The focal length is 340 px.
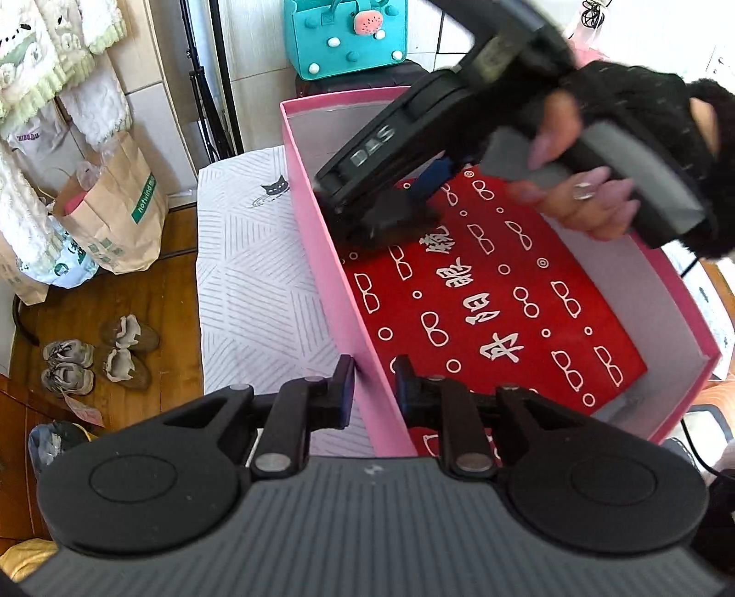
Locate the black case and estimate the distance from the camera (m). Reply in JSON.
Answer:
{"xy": [390, 221], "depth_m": 0.239}

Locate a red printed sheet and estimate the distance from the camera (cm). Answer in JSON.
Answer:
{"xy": [497, 293], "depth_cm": 23.5}

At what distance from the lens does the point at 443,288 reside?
0.238m

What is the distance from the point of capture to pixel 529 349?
0.209 m

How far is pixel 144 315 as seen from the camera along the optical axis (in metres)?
0.928

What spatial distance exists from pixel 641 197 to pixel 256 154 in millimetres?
352

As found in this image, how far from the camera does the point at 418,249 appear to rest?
0.256 metres

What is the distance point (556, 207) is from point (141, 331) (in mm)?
1056

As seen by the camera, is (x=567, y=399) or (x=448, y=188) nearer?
(x=567, y=399)

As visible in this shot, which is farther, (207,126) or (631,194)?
(207,126)

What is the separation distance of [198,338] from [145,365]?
0.200 m

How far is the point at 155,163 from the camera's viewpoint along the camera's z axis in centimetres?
95.7

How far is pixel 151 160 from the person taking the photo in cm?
94.1

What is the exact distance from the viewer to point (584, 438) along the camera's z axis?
5.9cm

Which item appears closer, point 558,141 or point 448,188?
point 558,141

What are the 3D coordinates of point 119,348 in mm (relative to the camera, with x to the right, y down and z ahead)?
(-749, 195, 805)

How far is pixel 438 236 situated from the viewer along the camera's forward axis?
26.3 centimetres

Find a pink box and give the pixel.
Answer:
[322, 258]

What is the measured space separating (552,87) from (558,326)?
6.37 inches

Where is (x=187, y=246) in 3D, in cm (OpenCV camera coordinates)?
(-63.5, -12.8, 106.2)

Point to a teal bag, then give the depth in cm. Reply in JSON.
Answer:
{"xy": [344, 36], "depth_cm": 64.8}
